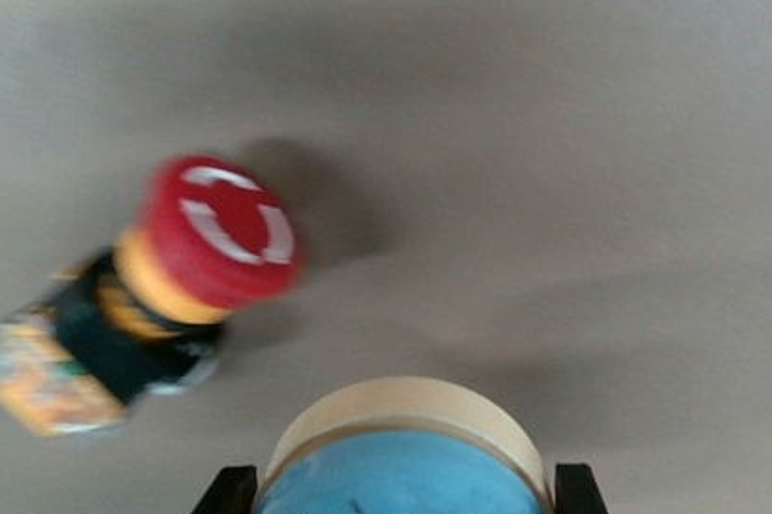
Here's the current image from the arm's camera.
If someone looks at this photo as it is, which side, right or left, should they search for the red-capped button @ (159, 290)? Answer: left
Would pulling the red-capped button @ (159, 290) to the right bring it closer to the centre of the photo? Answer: yes
